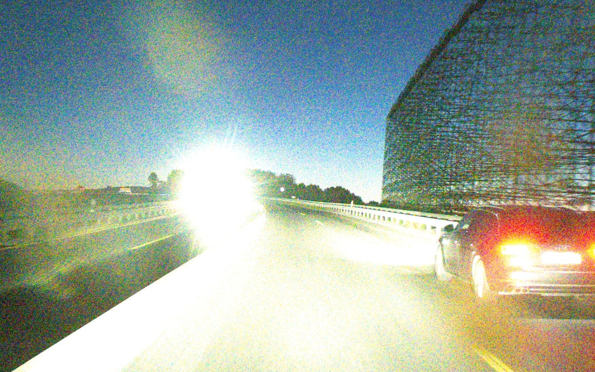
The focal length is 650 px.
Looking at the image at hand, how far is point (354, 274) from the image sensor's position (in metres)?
13.0

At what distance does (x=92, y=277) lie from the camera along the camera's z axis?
40.2ft

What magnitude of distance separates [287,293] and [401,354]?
4.13m

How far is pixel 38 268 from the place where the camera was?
13.6 meters

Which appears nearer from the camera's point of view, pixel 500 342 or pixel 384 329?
pixel 500 342

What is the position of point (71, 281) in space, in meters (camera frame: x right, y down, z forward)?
(-3.99, 1.61, 11.61)

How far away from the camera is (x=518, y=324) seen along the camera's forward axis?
796 cm

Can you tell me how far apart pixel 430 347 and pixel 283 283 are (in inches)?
203

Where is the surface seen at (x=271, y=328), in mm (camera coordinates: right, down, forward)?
(-302, 1575, 7570)

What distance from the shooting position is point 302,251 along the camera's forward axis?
711 inches

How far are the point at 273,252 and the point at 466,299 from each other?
855 cm

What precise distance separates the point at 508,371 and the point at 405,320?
2437 millimetres

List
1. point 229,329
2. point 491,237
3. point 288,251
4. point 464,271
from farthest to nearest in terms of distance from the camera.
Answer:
point 288,251
point 464,271
point 491,237
point 229,329

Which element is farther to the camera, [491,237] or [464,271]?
[464,271]

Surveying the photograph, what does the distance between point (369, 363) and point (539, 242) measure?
3.25 m

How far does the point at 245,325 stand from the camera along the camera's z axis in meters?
7.67

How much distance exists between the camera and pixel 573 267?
7.85 meters

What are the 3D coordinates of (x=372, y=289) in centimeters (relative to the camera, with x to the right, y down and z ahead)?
(126, 165, 1084)

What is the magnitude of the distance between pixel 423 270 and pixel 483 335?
6618mm

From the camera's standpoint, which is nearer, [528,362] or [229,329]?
[528,362]

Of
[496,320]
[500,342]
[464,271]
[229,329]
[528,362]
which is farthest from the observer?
[464,271]

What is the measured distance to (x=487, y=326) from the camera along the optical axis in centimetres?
785

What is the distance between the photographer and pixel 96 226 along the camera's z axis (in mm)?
28748
